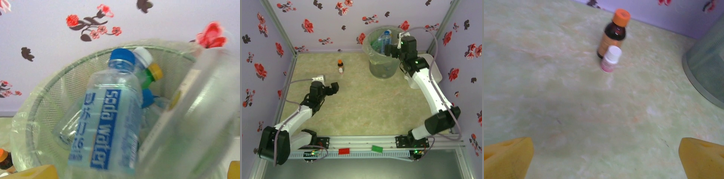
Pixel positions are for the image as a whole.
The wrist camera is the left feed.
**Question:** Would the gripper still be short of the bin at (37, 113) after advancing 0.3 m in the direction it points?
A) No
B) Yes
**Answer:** A

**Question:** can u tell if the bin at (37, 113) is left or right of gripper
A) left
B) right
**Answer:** A

